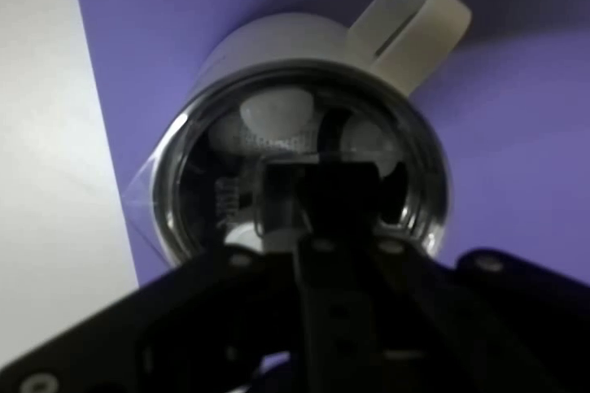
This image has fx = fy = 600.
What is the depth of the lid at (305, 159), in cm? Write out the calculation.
Physical size ≈ 8.0 cm
Endpoints: (150, 165), (442, 154)
Apparent size = sqrt((442 - 150)^2 + (165 - 154)^2) = 292 px
Depth = focal length * physical size / apparent size = 600 * 8.0 / 292 = 16.4 cm
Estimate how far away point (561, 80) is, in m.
0.247
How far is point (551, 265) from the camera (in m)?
0.278
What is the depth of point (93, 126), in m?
0.274
